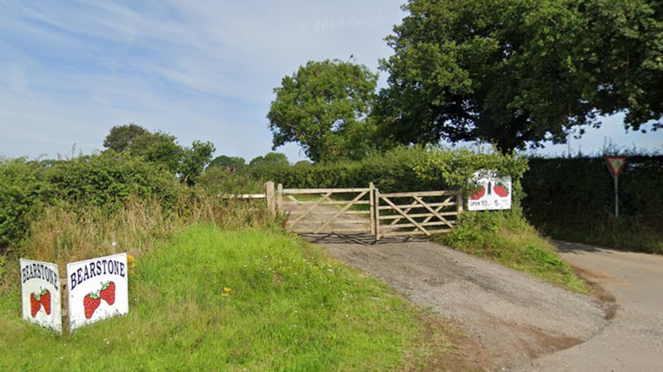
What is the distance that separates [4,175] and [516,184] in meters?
12.1

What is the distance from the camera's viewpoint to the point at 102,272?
545cm

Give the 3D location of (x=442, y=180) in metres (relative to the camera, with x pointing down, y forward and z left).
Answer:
(-0.15, 12.41, -3.30)

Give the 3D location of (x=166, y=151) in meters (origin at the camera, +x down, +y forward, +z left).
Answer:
(-1.04, 12.38, 4.89)

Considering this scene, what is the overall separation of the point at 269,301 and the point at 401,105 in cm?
1771

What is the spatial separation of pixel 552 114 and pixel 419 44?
8.36 metres

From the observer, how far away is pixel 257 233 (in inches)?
348

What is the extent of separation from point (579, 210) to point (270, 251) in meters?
11.7

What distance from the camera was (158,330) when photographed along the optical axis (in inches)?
195

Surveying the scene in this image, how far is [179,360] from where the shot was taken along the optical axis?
14.2ft

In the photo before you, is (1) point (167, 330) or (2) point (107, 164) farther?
(2) point (107, 164)

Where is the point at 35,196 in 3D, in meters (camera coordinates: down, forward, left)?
(0.19, 7.38, 5.23)

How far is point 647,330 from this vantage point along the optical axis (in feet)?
20.1

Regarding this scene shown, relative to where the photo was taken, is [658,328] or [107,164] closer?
[658,328]

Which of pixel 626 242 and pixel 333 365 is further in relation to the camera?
pixel 626 242

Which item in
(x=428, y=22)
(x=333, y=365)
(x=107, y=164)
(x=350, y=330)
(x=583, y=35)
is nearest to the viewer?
(x=333, y=365)

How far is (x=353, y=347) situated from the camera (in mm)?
4812

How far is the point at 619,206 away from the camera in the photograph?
43.6 ft

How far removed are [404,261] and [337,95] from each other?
1367 inches

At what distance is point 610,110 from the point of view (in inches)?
516

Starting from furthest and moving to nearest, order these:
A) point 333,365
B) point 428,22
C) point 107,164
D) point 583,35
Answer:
point 428,22 → point 583,35 → point 107,164 → point 333,365

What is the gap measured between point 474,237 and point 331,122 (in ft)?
101

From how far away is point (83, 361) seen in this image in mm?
4301
